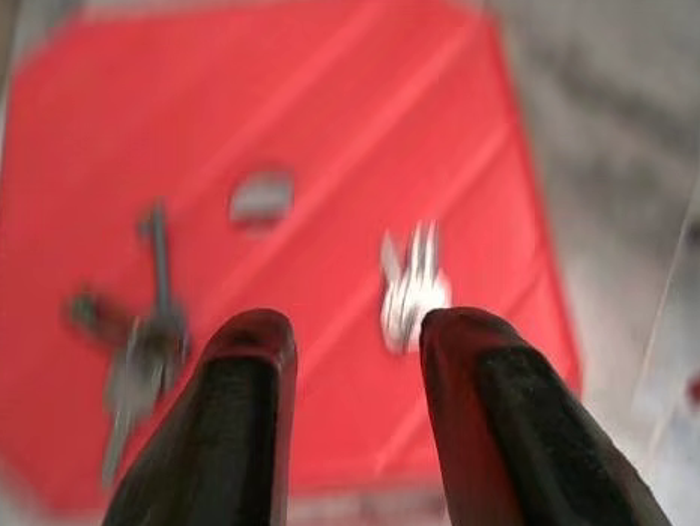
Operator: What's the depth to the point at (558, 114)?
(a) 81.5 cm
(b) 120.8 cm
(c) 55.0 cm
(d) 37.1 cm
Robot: (a)
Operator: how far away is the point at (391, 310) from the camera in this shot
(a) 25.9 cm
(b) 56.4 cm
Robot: (a)
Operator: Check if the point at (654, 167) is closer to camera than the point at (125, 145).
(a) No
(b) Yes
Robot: (a)
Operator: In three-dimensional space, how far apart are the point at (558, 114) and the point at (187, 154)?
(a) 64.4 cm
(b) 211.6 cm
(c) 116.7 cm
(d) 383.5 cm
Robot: (a)
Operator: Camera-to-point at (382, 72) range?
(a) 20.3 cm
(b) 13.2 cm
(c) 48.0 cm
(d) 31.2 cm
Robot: (d)
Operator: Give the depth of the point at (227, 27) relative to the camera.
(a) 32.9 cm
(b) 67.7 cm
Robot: (a)
